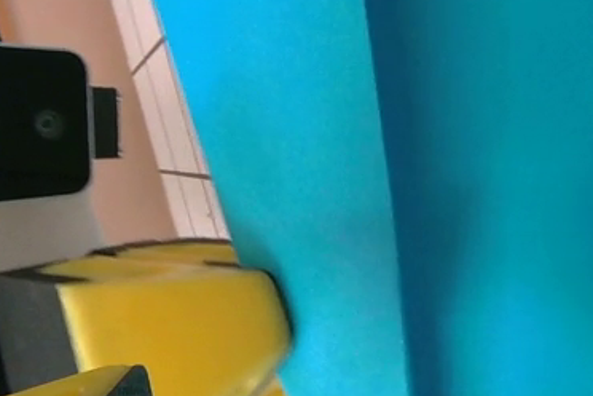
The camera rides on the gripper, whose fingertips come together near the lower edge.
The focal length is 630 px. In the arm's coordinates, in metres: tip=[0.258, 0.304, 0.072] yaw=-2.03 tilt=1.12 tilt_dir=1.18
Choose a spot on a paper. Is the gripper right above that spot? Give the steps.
Paper: pixel (463, 93)
Going straight down, the gripper lands at: (386, 377)
Error right in the picture ≈ -0.004 m
Error up in the picture ≈ 0.043 m
Picture right, in the arm's axes = (cos(yaw), sin(yaw)) = (cos(-2.03), sin(-2.03)) = (-0.443, -0.896)
Picture up, in the arm's axes = (-sin(yaw), cos(yaw)) = (0.896, -0.443)
Move = error right · picture right + error up · picture up = -0.004 · (-0.443, -0.896) + 0.043 · (0.896, -0.443) = (0.040, -0.015) m
New position = tip + move = (0.258, 0.304) + (0.040, -0.015) = (0.298, 0.289) m
Length of the move = √(0.040² + (-0.015)²) = 0.043 m
Lined up (within 0.02 m)? 0.043 ≥ 0.02, so no
